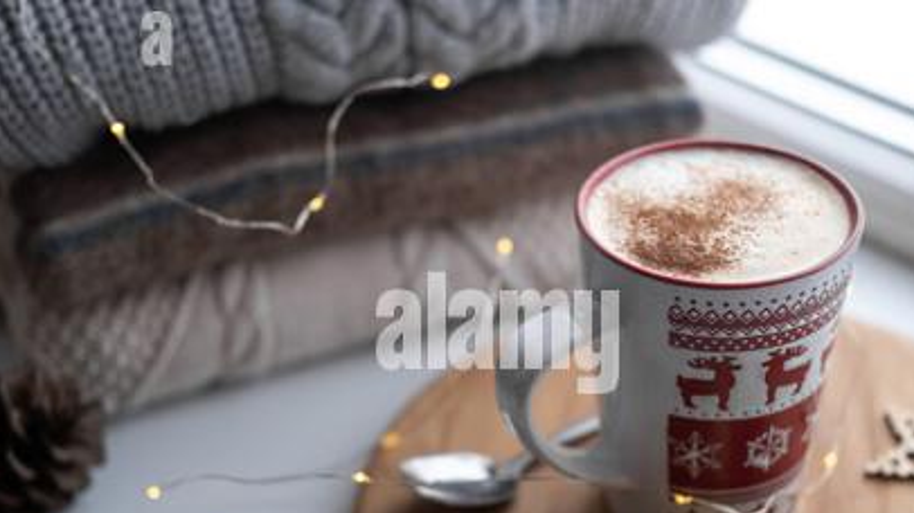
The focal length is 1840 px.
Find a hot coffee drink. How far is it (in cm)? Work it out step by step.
Position in the image: (719, 214)
Edges: (586, 210), (849, 221)
Apparent size = sqrt((849 - 586)^2 + (221 - 210)^2) = 263 px
True size ≈ 7.8 cm
Depth = focal length * true size / apparent size = 1840 * 7.8 / 263 = 54.6 cm
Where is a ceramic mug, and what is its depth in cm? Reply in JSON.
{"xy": [701, 388], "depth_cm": 53.1}
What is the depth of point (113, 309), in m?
0.631
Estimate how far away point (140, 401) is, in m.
0.648
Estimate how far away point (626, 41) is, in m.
0.658
